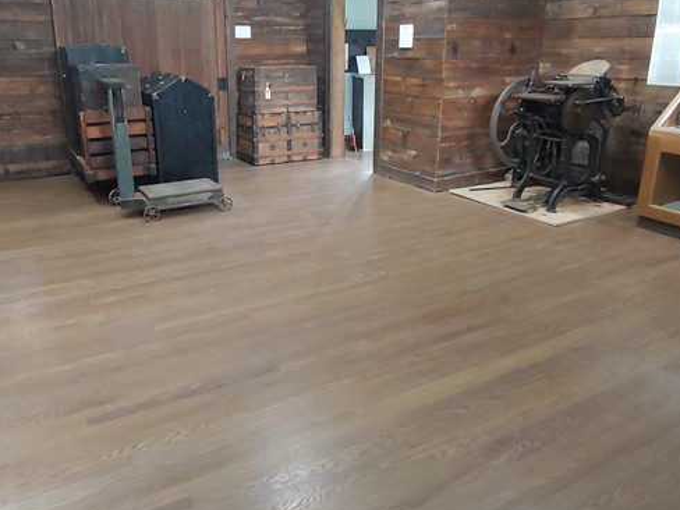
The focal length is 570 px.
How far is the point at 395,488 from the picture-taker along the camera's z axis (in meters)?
1.68

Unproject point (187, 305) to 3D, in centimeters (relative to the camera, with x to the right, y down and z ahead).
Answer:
(-73, 24, 271)

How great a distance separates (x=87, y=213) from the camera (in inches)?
161

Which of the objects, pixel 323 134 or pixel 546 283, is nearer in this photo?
pixel 546 283

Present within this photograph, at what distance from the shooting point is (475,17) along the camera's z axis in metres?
4.52

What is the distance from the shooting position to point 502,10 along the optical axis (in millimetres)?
4655

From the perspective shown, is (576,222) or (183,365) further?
(576,222)

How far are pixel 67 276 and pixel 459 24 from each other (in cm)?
343

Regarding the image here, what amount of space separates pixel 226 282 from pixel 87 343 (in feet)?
2.63

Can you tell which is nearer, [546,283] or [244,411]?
[244,411]

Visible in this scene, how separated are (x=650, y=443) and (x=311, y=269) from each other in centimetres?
177

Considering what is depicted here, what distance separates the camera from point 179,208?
4180mm

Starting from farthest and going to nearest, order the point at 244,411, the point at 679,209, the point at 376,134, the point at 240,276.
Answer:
the point at 376,134
the point at 679,209
the point at 240,276
the point at 244,411

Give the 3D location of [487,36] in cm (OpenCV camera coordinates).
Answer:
(121, -182, 464)

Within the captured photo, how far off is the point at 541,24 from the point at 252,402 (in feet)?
14.4

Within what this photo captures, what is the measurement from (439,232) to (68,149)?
358cm

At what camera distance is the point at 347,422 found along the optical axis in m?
1.94

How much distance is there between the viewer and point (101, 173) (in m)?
4.27

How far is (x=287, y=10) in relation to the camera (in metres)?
6.12

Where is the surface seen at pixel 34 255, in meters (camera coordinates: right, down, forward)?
(-1.80, 0.00, 3.26)

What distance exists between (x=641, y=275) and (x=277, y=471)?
7.83ft

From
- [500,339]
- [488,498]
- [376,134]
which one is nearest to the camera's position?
[488,498]

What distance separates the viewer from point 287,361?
2.28 meters
